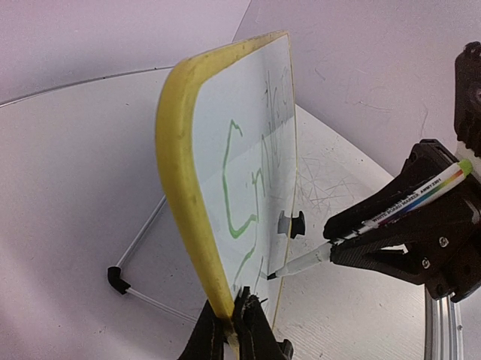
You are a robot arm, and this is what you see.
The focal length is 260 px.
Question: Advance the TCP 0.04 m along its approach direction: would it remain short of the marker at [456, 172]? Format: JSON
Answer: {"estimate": false}

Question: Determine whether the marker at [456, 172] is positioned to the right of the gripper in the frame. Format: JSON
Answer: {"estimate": true}

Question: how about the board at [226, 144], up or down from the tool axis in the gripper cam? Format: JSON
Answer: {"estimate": "up"}

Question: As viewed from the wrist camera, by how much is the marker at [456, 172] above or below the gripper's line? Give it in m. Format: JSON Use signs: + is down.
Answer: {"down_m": -0.046}

